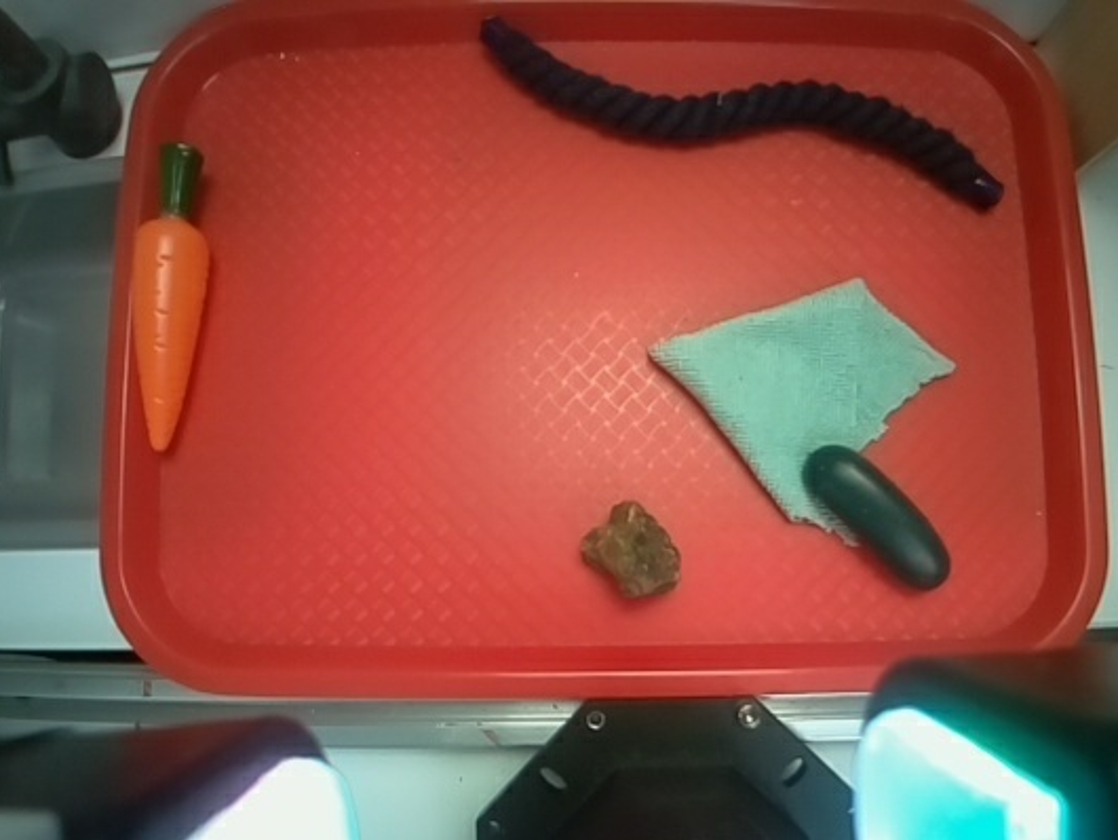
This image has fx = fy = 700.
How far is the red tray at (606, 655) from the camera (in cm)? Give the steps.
True span ≈ 41.5 cm
Opposite edges: (110, 349), (1091, 349)
Span in the image = 1091 - 110 = 981 px
Depth = focal length · true span / span in the image = 700 · 41.5 / 981 = 29.6 cm
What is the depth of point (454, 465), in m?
0.287
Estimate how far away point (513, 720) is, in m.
0.283
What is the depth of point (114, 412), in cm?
27.6
